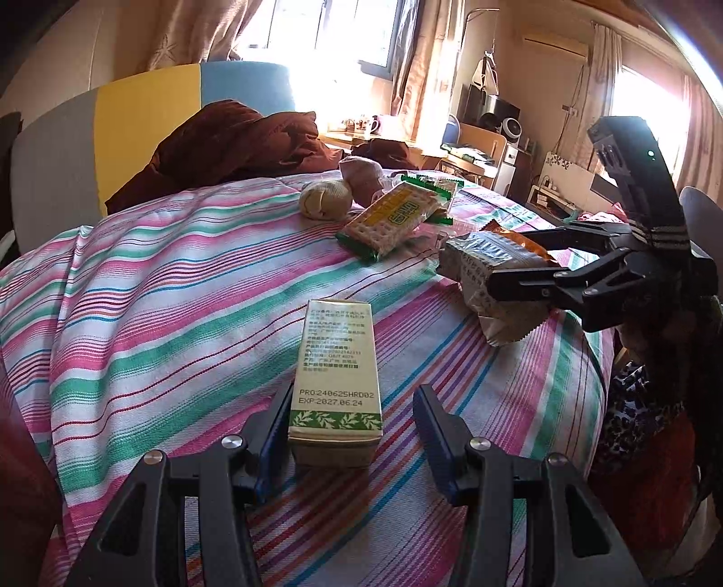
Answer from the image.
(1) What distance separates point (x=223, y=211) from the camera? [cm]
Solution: 28.2 centimeters.
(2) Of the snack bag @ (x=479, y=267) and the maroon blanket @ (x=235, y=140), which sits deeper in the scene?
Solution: The maroon blanket.
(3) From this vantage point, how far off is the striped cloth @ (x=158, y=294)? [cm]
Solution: 15.5 centimeters.
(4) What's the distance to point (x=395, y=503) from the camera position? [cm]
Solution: 8.9 centimeters.
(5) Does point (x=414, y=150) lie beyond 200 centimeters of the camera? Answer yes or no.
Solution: No.
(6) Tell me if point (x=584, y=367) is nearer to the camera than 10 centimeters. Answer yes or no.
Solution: No.
